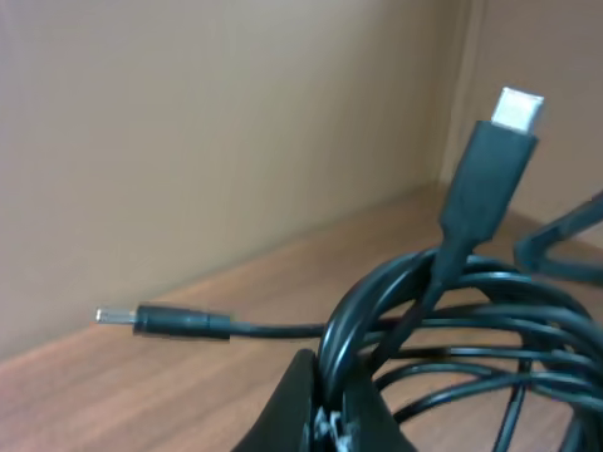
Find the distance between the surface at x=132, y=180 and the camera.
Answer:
Around 562 mm.
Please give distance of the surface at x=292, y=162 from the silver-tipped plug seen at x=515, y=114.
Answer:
632 mm
